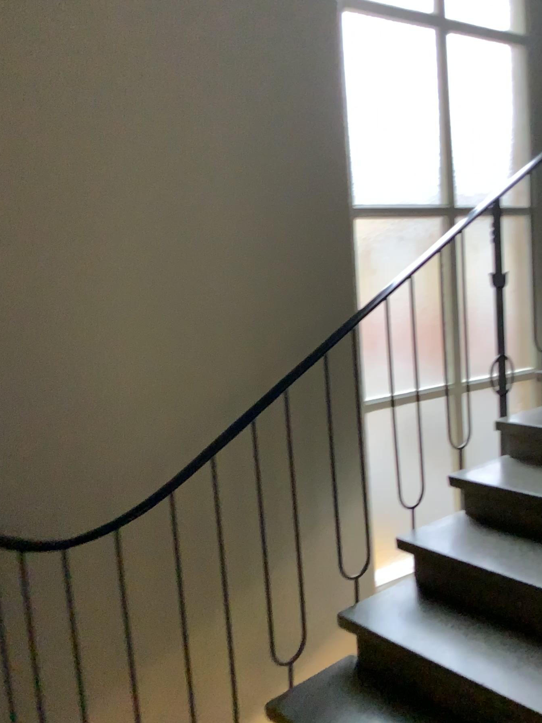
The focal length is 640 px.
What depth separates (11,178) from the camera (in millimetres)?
1812

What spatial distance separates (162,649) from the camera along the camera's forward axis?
2086 mm

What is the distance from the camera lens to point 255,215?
2264 millimetres

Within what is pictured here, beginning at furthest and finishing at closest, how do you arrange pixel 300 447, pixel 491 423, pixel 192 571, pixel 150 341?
pixel 491 423 → pixel 300 447 → pixel 192 571 → pixel 150 341

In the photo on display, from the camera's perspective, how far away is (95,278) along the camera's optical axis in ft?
6.45

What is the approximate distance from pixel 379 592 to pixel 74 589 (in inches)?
40.8

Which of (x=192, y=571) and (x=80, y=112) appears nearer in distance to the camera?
(x=80, y=112)

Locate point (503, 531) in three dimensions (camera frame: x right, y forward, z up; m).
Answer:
(0.83, 2.30, -0.61)

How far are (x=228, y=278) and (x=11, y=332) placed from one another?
0.74 m

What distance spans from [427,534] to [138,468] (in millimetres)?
1065

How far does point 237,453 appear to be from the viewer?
2.27 meters

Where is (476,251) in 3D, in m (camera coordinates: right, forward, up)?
(1.01, 3.16, 0.55)

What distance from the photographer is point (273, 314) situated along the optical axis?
2327 mm

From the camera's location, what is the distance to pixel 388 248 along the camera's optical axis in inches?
115

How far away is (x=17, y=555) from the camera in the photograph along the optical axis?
1.88 metres

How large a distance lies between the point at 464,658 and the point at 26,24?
2191 millimetres

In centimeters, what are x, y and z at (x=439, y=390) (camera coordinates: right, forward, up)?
(79, 298, -13)

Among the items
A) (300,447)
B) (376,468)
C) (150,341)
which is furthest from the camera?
(376,468)

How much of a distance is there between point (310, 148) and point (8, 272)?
1.18 m

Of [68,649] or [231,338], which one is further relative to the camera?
[231,338]

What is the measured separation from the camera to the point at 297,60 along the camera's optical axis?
2.32 meters

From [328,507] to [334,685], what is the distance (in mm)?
675

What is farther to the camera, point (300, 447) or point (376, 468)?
point (376, 468)
